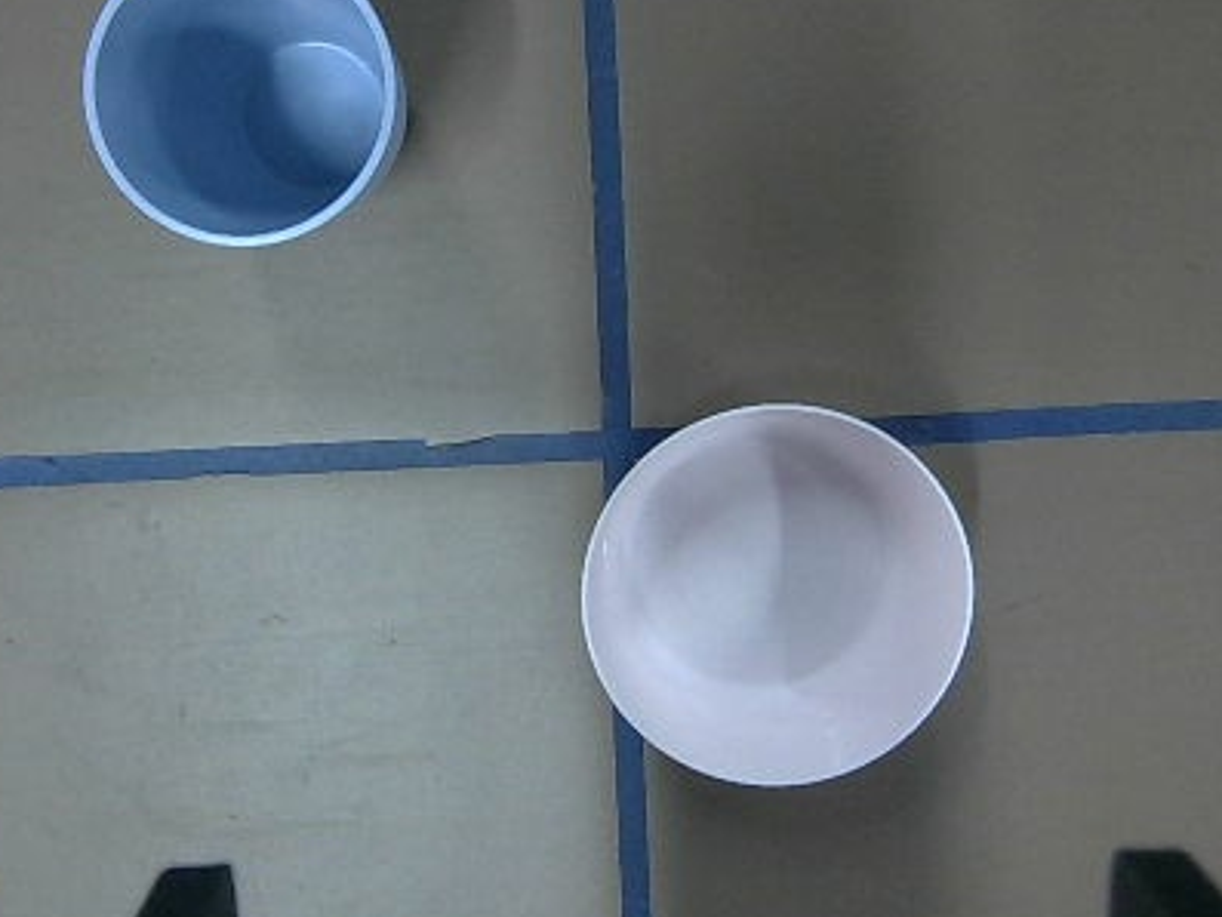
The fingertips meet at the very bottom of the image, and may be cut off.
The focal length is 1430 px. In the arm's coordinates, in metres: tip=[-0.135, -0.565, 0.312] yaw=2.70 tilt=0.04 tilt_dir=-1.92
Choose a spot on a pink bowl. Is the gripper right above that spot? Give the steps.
Pink bowl: pixel (780, 595)
Going straight down, the gripper lands at: (604, 496)
Offset right in the picture ≈ 0.059 m
Offset up in the picture ≈ -0.041 m
Picture right, in the arm's axes = (cos(yaw), sin(yaw)) = (cos(2.70), sin(2.70)) = (-0.904, 0.427)
Picture up, in the arm's axes = (-sin(yaw), cos(yaw)) = (-0.427, -0.904)
Move = offset right × picture right + offset up × picture up = 0.059 × (-0.904, 0.427) + (-0.041) × (-0.427, -0.904) = (-0.036, 0.062) m
Target = tip + move = (-0.135, -0.565) + (-0.036, 0.062) = (-0.171, -0.503) m
Length of the move = √((-0.036)² + 0.062²) = 0.072 m
Lined up (within 0.02 m)? 0.072 ≥ 0.02, so no
